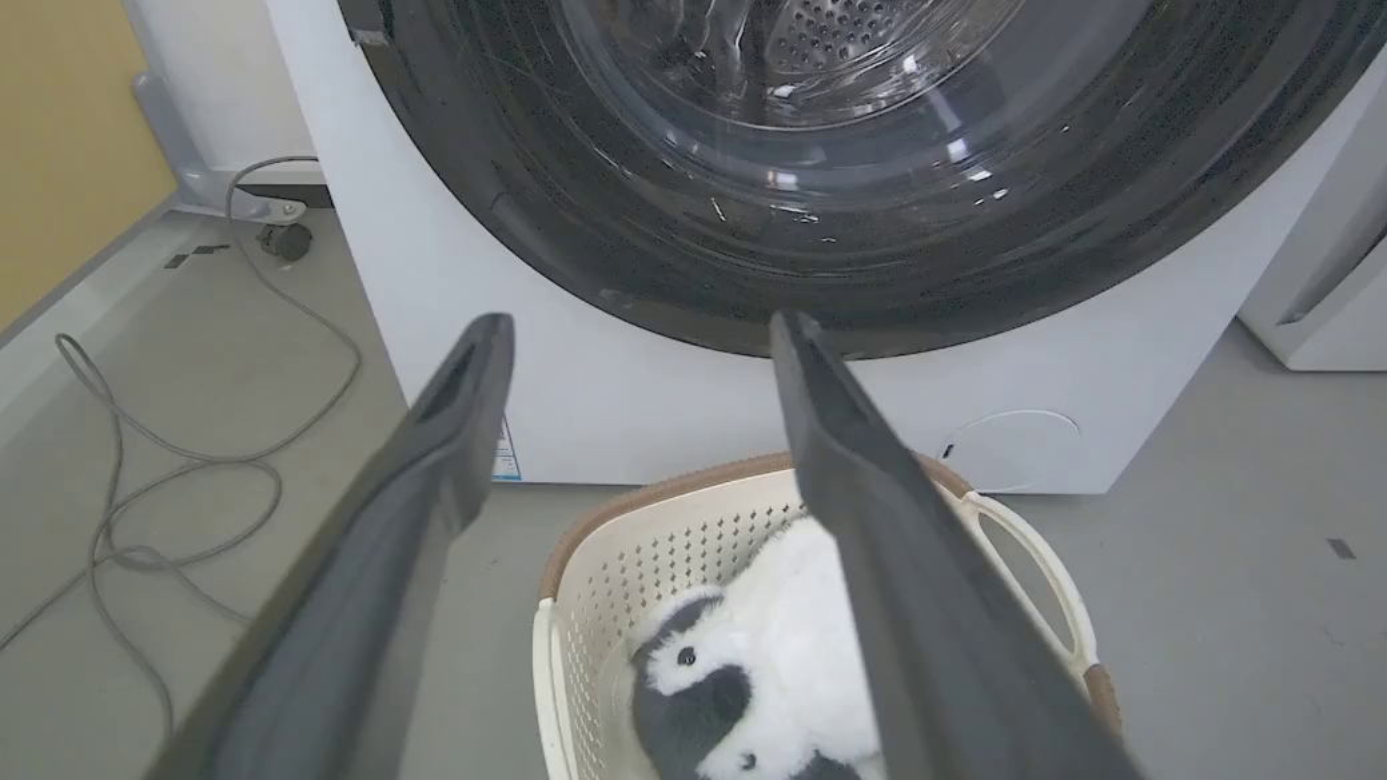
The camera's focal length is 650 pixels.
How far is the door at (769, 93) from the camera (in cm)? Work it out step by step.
True size ~ 46.8 cm
Opposite edges: (386, 93), (1343, 93)
Apparent size = 1343 - 386 = 957 px
Depth = focal length * true size / apparent size = 650 * 46.8 / 957 = 31.8 cm
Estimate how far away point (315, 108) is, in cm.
37.0
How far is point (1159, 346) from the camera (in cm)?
45.5
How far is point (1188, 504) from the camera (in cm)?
59.2
